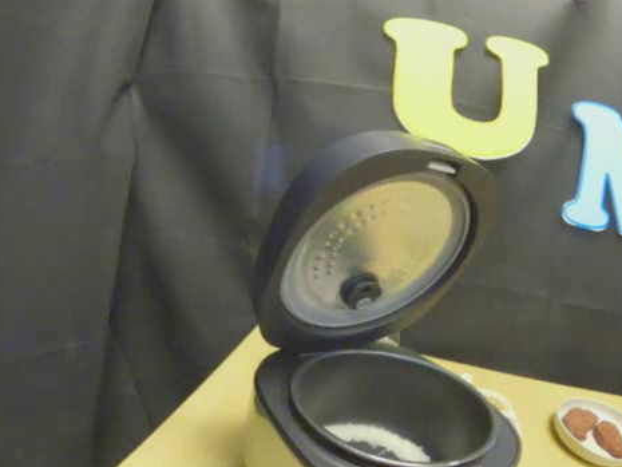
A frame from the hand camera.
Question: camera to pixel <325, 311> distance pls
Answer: approx. 45 centimeters

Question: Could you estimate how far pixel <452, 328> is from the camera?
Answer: approx. 86 centimeters

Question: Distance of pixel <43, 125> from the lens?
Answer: approx. 65 centimeters

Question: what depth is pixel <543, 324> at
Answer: approx. 83 centimeters

